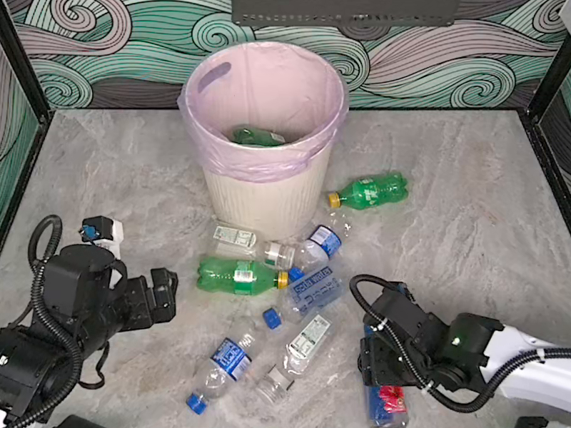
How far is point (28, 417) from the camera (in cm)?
44.9
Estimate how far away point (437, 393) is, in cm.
60.8
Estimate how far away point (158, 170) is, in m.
1.13
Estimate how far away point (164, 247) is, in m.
1.00
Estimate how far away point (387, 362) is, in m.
0.75
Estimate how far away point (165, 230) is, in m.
1.03
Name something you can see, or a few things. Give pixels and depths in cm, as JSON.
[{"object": "white ribbed waste bin", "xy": [280, 207], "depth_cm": 91.5}, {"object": "green bottle near bin", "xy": [389, 188], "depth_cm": 103.3}]
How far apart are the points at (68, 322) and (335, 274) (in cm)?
50.8
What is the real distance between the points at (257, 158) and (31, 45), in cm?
65.1
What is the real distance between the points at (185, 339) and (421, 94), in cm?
77.3
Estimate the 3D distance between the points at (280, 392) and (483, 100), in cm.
84.5
